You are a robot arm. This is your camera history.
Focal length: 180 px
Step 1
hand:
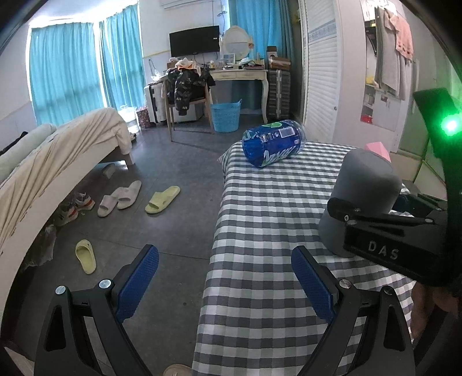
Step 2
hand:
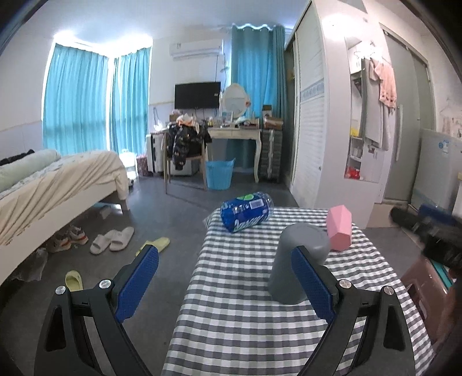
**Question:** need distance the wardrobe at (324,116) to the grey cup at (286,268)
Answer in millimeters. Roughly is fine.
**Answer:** 1254

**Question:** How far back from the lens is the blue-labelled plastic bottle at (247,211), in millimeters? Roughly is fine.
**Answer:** 366

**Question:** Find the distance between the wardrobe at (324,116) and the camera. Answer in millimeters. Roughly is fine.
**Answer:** 1038

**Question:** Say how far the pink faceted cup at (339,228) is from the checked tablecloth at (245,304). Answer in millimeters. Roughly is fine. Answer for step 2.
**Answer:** 231

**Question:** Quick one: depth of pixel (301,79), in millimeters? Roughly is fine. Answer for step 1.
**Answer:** 1732

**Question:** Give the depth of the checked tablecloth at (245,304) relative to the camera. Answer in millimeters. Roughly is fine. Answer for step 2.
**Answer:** 214

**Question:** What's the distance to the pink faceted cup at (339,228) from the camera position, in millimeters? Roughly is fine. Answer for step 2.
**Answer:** 296

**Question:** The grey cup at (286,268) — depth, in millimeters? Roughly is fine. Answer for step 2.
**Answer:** 195

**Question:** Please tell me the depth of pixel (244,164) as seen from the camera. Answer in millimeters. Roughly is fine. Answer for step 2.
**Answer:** 2669

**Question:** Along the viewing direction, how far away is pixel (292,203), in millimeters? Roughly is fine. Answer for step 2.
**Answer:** 1760

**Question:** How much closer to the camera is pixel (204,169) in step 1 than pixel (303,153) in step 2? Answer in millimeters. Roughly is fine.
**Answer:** 323

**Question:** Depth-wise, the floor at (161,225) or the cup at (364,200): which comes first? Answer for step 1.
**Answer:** cup

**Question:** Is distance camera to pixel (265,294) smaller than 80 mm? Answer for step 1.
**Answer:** no

